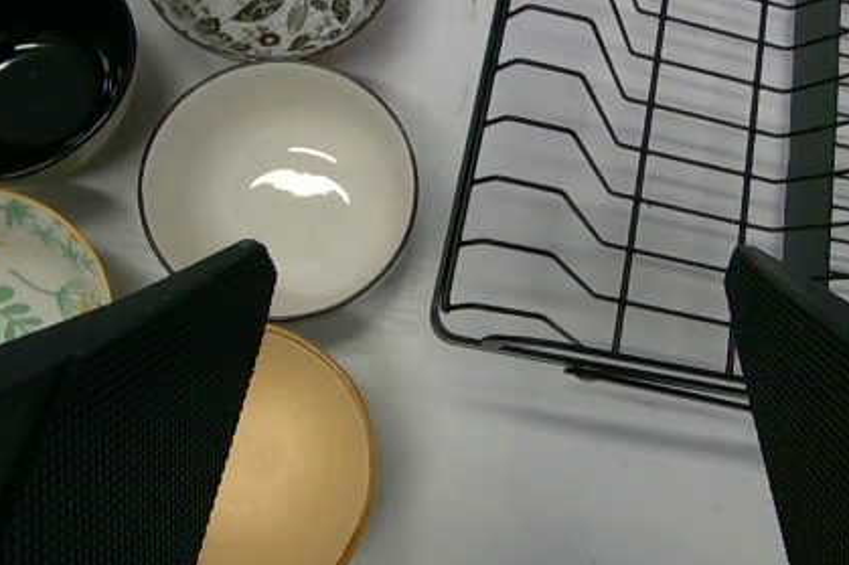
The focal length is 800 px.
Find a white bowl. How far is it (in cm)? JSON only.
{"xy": [280, 154], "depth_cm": 37.7}
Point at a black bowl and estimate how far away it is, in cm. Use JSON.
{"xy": [7, 29], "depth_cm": 37.1}
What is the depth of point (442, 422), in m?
0.37
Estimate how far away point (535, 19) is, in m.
0.45
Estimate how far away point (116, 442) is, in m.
0.10
